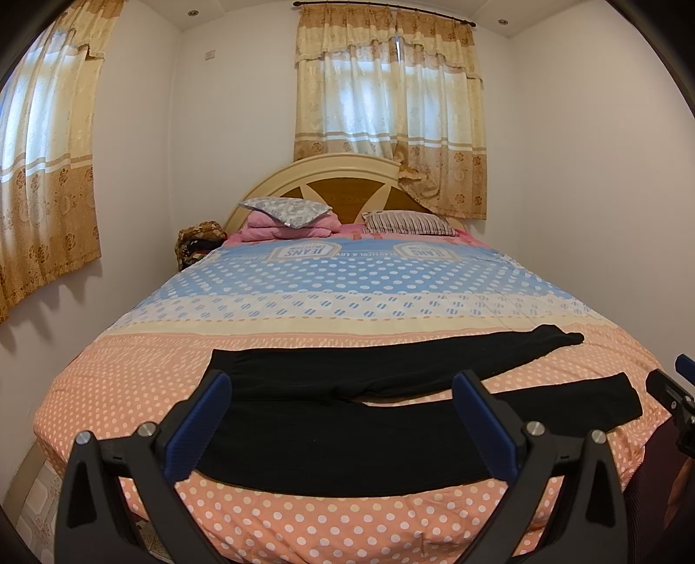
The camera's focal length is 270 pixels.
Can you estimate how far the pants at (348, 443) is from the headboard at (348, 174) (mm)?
1827 mm
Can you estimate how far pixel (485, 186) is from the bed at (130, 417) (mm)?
2405 mm
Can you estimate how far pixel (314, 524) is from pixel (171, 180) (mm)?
2403 mm
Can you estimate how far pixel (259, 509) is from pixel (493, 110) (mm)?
2665 mm
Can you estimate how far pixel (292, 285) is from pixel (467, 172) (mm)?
1736 mm
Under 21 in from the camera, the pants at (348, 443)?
yes
